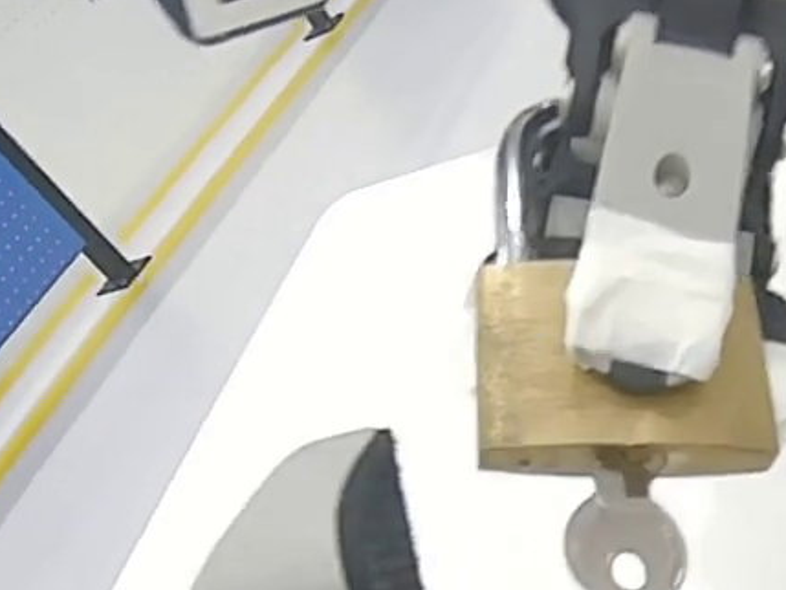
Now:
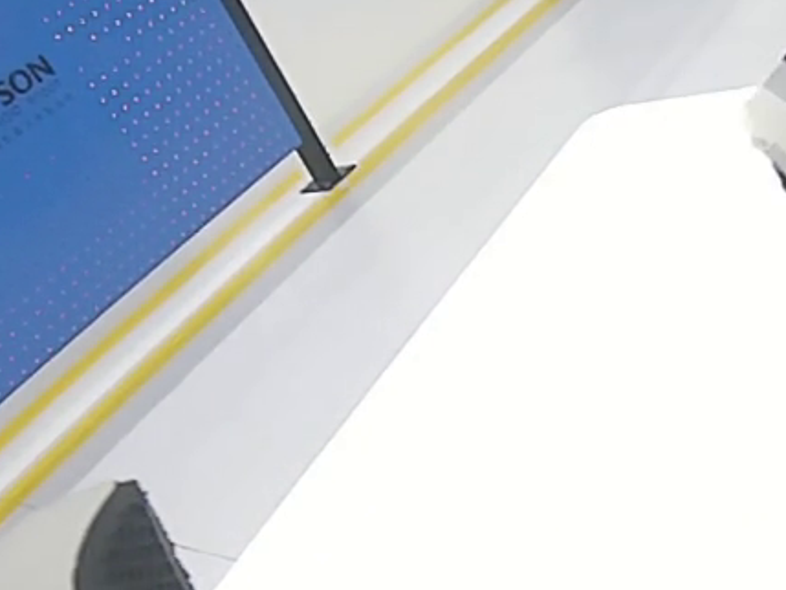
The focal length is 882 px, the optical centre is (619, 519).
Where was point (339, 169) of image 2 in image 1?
[134, 263]
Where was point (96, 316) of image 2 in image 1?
out of view
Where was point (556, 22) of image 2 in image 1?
[333, 72]
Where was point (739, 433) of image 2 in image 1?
[504, 558]
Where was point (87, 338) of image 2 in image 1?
out of view
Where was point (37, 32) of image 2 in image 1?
out of view
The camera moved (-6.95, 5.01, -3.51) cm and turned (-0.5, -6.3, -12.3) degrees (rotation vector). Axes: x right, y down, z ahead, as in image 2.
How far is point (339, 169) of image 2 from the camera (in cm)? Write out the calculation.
Match in image 1: (134, 263)
Lens distortion: too large to triangulate
Depth ≈ 248.0 cm
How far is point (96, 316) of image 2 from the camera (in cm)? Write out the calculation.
Match in image 1: out of view, so can't triangulate
Depth ≈ 206.1 cm
